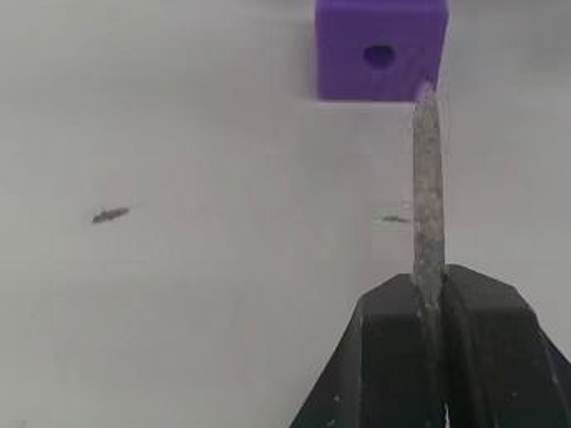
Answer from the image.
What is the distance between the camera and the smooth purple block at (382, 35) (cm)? 14.3
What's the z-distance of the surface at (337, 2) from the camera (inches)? 5.5
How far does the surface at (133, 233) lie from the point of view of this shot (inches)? 5.6
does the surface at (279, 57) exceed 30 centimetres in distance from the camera Nope
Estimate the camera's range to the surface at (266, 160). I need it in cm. 15.0
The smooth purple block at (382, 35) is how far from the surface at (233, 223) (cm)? 5.2
